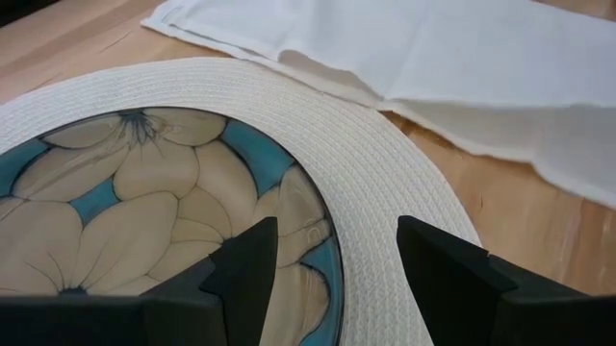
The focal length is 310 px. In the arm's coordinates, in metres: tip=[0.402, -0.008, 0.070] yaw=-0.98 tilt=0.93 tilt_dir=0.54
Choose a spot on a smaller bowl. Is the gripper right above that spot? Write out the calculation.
Smaller bowl: at (144, 211)
Where the gripper would land: (326, 266)
Offset right in the picture ≈ -0.099 m
Offset up in the picture ≈ 0.034 m
Picture right, in the arm's axes = (cos(yaw), sin(yaw)) = (cos(-0.98), sin(-0.98)) = (0.557, -0.830)
Picture up, in the arm's axes = (-sin(yaw), cos(yaw)) = (0.830, 0.557)
Move = offset right × picture right + offset up × picture up = -0.099 × (0.557, -0.830) + 0.034 × (0.830, 0.557) = (-0.027, 0.101) m
New position = tip + move = (0.402, -0.008) + (-0.027, 0.101) = (0.375, 0.093) m
Length of the move = √((-0.027)² + 0.101²) = 0.105 m
Lined up (within 0.02 m)? 0.105 ≥ 0.02, so no
